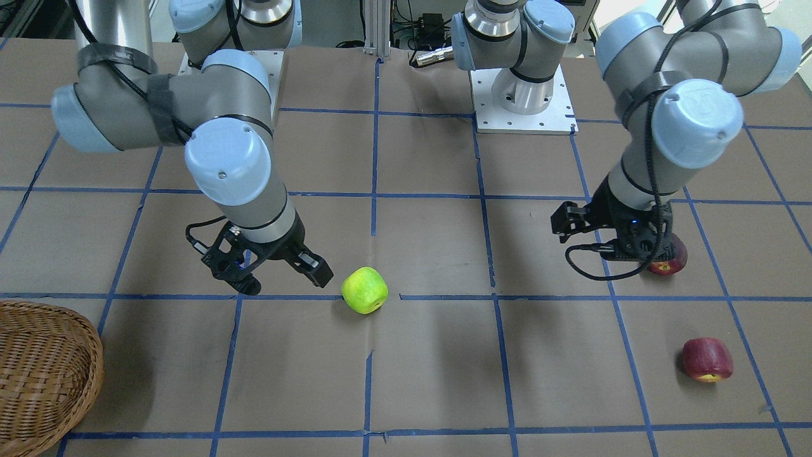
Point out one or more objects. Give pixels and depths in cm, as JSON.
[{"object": "aluminium frame post", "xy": [376, 18], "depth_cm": 109.9}, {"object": "silver metal cylinder", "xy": [433, 56], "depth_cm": 117.5}]
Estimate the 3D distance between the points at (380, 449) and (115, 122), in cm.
59.6
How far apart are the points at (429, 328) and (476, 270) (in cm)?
15.6
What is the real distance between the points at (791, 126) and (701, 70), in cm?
94.6
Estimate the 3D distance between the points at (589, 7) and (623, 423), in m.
1.966
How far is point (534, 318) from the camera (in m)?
0.844
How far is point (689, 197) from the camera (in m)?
1.007
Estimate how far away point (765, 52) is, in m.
0.489
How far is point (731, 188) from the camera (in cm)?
102.9
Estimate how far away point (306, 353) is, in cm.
79.7
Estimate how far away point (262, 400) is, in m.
0.751
